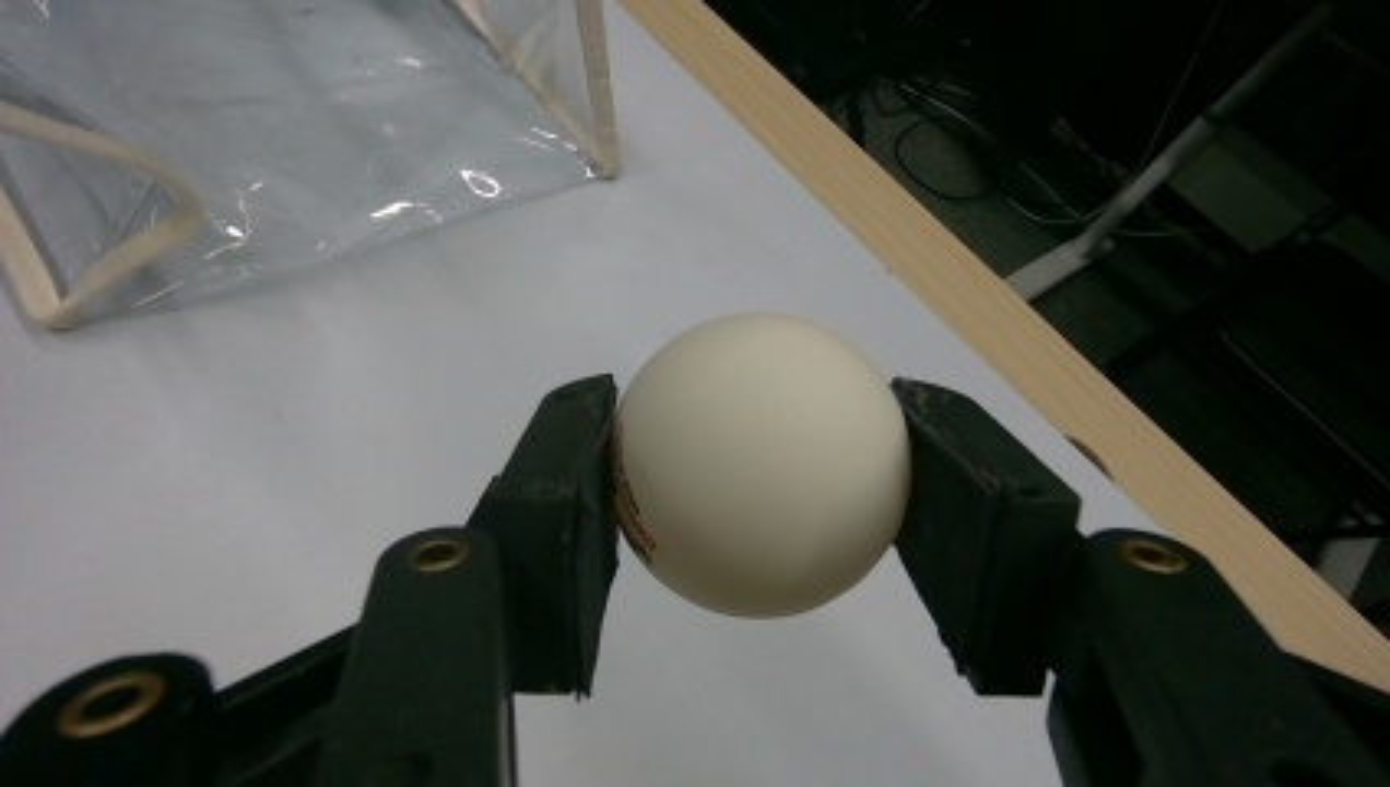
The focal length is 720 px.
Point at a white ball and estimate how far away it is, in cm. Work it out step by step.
Position in the image: (758, 434)
Opposite edges: (617, 465), (909, 465)
Apparent size = 909 - 617 = 292 px
Real size ≈ 3.6 cm
Distance from the camera = focal length × real size / apparent size = 720 × 3.6 / 292 = 8.9 cm
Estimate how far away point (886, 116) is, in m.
1.68
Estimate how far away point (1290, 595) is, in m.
0.37
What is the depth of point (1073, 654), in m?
0.07
